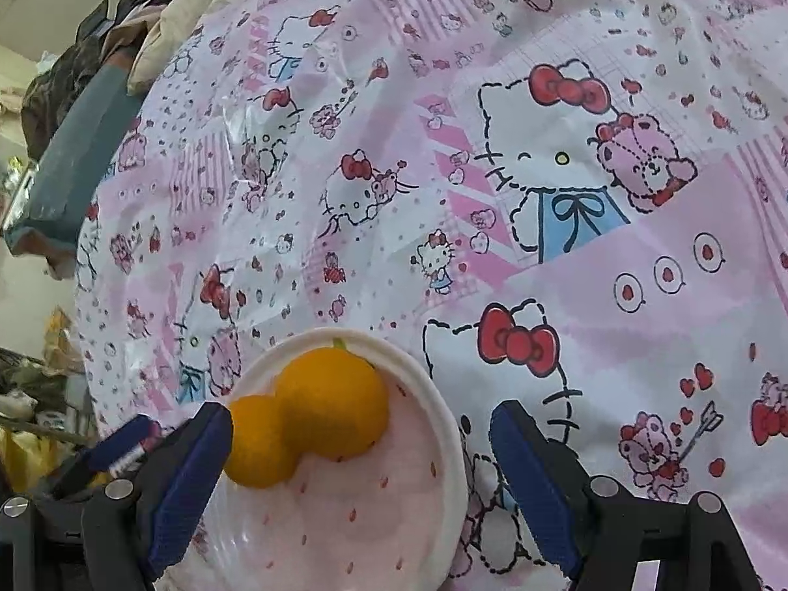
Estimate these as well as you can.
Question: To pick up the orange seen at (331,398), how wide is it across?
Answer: 2.3 inches

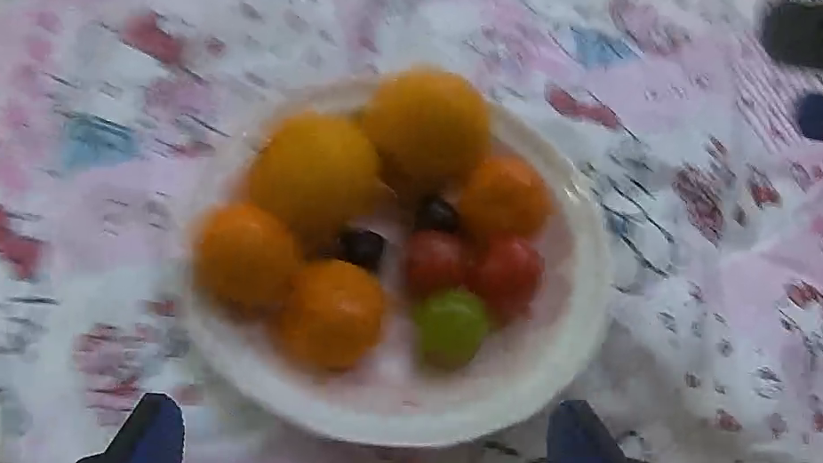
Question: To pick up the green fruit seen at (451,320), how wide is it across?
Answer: 1.2 inches

